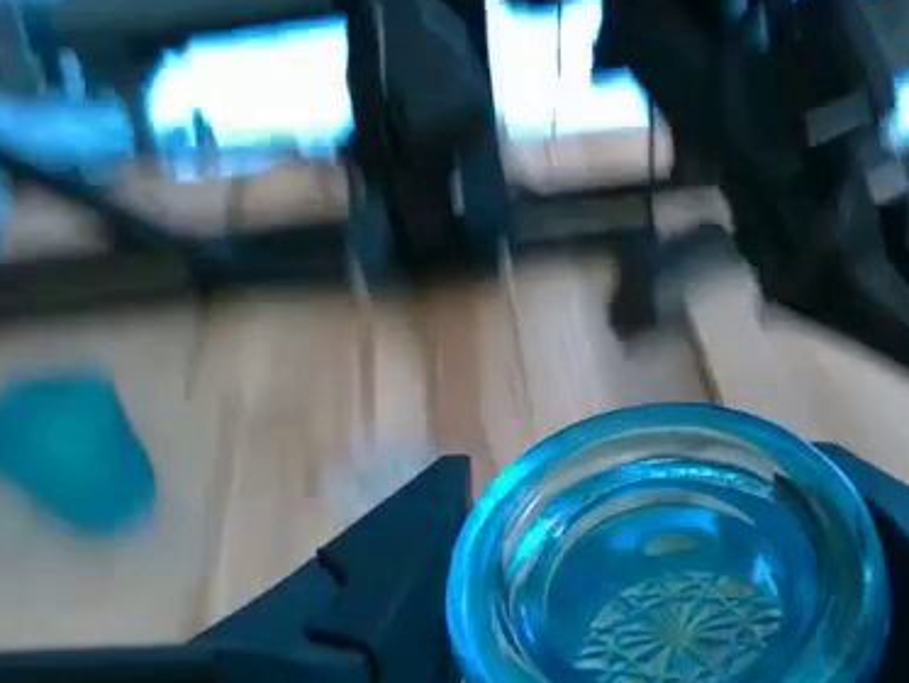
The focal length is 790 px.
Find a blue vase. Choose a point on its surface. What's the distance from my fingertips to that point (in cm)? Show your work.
Where the fingertips would meet: at (636, 487), depth: about 10.9 cm
Blue vase: at (671, 598), depth: about 7.9 cm
Forward = object depth - fingertip depth = 7.9 - 10.9 = -3.0 cm
Right of the fingertips: about 0.1 cm
Down from the fingertips: about 0.6 cm
Straight-line distance = sqrt(forward^2 + right^2 + down^2) = sqrt((-3.0)^2 + 0.1^2 + 0.6^2) = 3.1 cm
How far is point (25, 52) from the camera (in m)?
1.416
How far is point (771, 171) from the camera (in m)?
0.272
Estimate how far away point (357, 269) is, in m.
0.579
